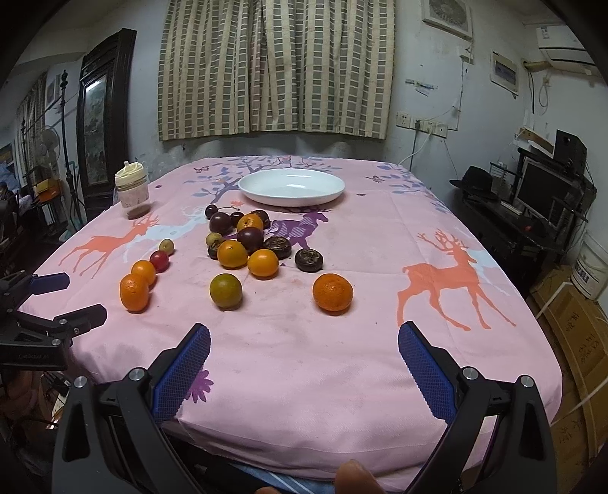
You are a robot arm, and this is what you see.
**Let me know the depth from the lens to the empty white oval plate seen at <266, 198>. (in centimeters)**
44.1 cm.

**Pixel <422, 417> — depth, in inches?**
5.3 in.

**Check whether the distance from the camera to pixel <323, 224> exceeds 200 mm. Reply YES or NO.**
YES.

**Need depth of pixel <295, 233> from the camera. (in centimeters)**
38.5 cm.

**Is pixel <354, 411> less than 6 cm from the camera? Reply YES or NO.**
NO.

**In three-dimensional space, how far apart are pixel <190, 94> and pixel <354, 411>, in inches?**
62.3 in.

